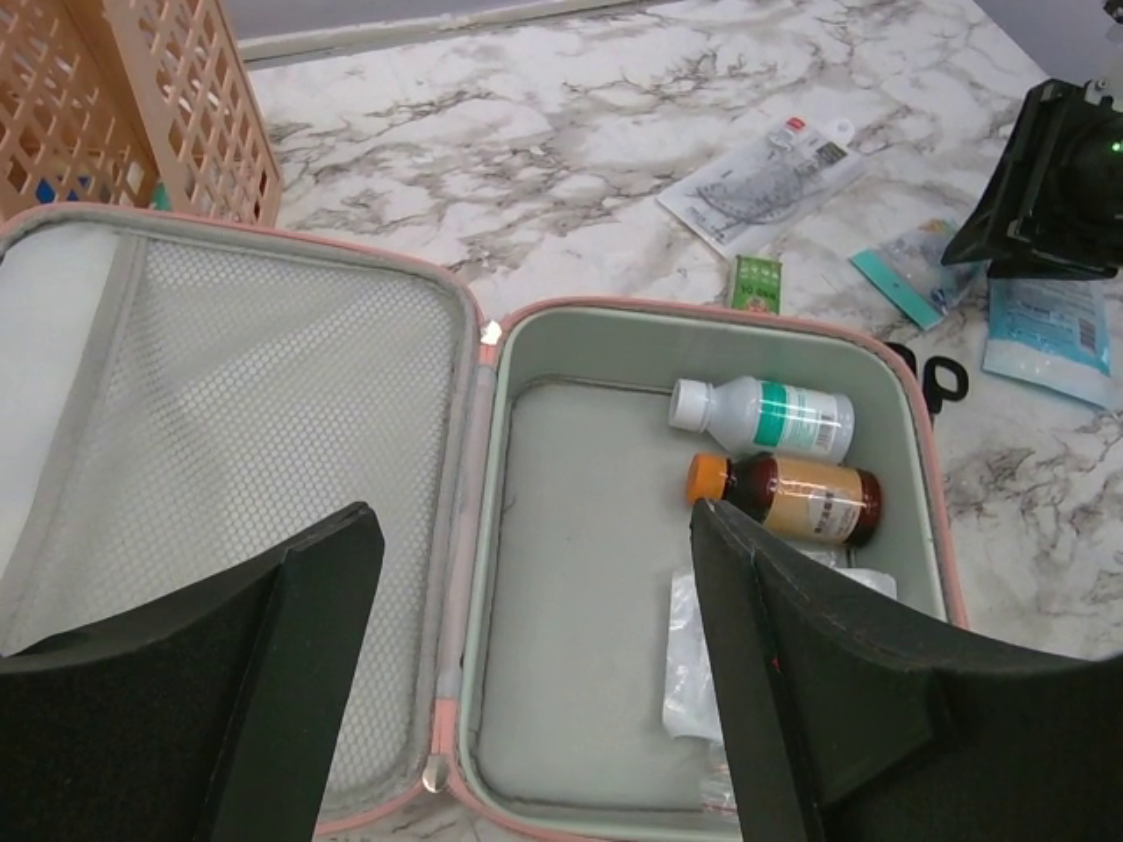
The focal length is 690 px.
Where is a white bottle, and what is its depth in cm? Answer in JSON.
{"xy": [750, 413], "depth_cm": 38.4}
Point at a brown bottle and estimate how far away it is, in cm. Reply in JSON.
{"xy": [829, 504], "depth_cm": 36.4}
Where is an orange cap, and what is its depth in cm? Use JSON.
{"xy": [708, 474], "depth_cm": 37.2}
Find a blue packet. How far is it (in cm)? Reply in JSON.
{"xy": [1050, 334], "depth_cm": 48.2}
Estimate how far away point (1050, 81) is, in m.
0.400
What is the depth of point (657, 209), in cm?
51.1
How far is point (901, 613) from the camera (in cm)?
8.6
